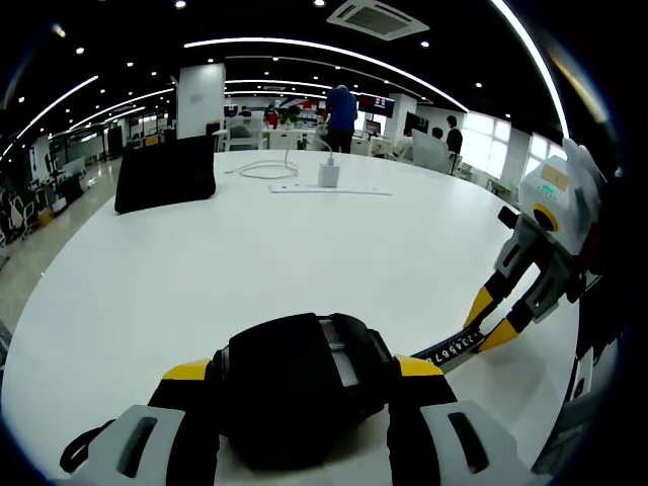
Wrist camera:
Query: please estimate depth for the spot at pixel 187,314
Report lengths in metres. Round it. Answer in a sentence.
Result: The range from the camera to the spot at pixel 187,314 is 0.16 m.
Query: Looking at this photo, is the spot at pixel 160,231 farther from the camera than the spot at pixel 484,199?
Result: No.
Query: Determine the distance from the spot at pixel 416,182 to the spot at pixel 327,186. Report lengths in metres. Round it. Answer in a sentence.
Result: The segment joining the spot at pixel 416,182 and the spot at pixel 327,186 has a length of 0.45 m.
Query: From this vantage point, how far off is the spot at pixel 291,206 (metres)? Round it. Answer in a sentence.
Result: The camera is separated from the spot at pixel 291,206 by 0.37 m.
Query: i need the depth for the spot at pixel 416,182
Report lengths in metres. Round it. Answer in a sentence.
Result: From the viewpoint of this photo, the spot at pixel 416,182 is 0.71 m away.
Query: I'd like to know the distance between the spot at pixel 390,173 and the spot at pixel 484,199. Report lengths in metres. Round it. Answer in a sentence.
Result: The segment joining the spot at pixel 390,173 and the spot at pixel 484,199 has a length of 0.57 m.
Query: Depth check: is the spot at pixel 327,186 in front of the spot at pixel 390,173 from the camera's point of view?
Result: Yes.
